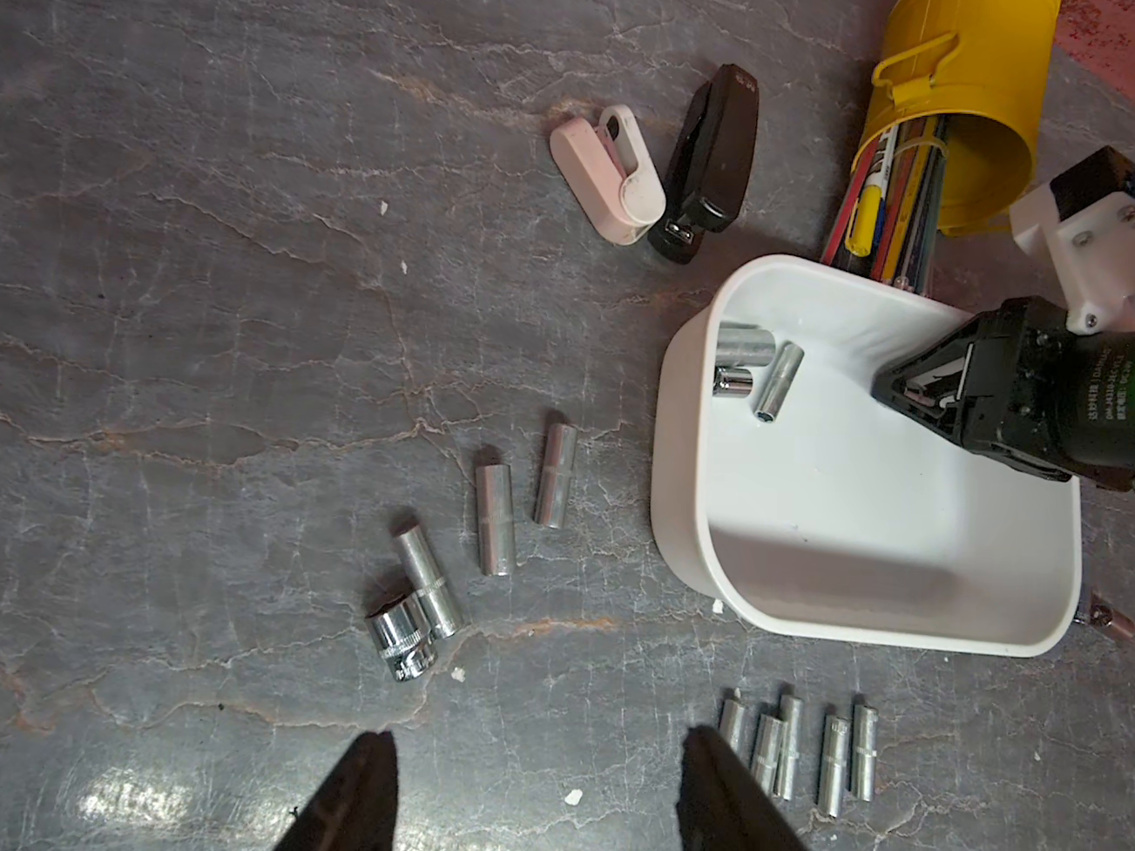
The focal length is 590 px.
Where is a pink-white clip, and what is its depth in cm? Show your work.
Position in the image: (605, 175)
Edges: (574, 193), (650, 158)
Size in pixels = √((650 - 574)² + (193 - 158)²) = 84 px
Actual size ≈ 4.2 cm
Depth = focal length × actual size / size in pixels = 590 × 4.2 / 84 = 29.5 cm
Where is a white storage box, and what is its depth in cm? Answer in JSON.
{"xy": [872, 540], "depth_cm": 35.5}
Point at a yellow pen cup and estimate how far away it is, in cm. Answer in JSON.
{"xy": [962, 89], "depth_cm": 32.0}
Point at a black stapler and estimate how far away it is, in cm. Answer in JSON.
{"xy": [708, 158], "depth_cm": 30.3}
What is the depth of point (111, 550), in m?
0.234
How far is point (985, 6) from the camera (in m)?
0.331
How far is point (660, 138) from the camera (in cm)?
34.8
